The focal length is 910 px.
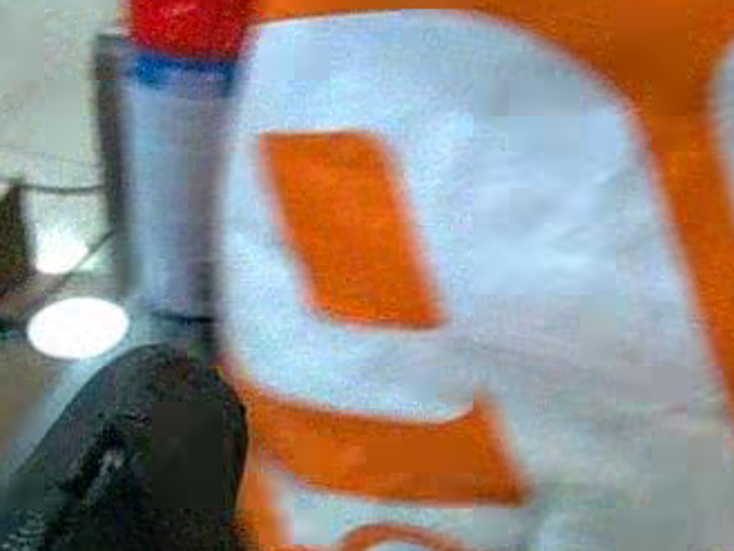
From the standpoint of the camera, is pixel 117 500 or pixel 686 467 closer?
pixel 117 500

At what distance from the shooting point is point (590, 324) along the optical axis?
0.232m

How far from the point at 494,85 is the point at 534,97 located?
0.034 feet

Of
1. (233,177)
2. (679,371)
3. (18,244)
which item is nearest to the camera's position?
(679,371)

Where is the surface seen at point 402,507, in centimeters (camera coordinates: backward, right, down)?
(-28.5, 1.1, 7.4)

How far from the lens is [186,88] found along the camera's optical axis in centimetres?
38.0

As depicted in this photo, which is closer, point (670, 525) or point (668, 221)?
point (668, 221)

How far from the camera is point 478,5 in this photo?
211mm

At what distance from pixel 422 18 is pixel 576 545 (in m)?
0.161

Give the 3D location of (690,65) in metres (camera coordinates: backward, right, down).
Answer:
(-0.195, 0.071, -0.046)

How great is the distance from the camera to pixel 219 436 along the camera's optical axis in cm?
9.7

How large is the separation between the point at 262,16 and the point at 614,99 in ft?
0.337

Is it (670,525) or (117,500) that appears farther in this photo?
(670,525)

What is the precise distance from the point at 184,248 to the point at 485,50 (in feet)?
0.793

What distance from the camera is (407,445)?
27.2 centimetres

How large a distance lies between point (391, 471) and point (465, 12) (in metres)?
0.140

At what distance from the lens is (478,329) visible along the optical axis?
0.245m

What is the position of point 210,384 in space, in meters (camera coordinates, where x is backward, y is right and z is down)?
(-0.097, -0.016, 0.011)

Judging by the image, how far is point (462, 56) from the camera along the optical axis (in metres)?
0.218

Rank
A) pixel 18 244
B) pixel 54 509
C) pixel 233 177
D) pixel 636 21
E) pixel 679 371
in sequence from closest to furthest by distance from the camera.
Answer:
pixel 54 509 < pixel 636 21 < pixel 679 371 < pixel 233 177 < pixel 18 244

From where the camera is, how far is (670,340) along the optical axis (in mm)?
225

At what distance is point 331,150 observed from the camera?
0.815 feet

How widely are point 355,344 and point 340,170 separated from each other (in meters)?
0.051
